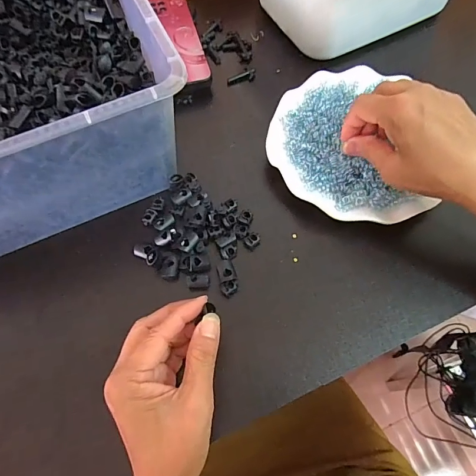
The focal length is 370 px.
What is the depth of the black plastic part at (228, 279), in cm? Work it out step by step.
Edges: (224, 259), (230, 297)
Actual size ≈ 3.4 cm
Apparent size = √((230 − 224)² + (297 − 259)²) = 38 px
Depth = focal length × actual size ÷ apparent size = 370 × 3.4 ÷ 38 = 33.1 cm
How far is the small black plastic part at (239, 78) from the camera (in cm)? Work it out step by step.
Edges: (227, 81), (255, 74)
Actual size ≈ 3.5 cm
Apparent size = √((255 − 227)² + (81 − 74)²) = 29 px
Depth = focal length × actual size ÷ apparent size = 370 × 3.5 ÷ 29 = 44.7 cm
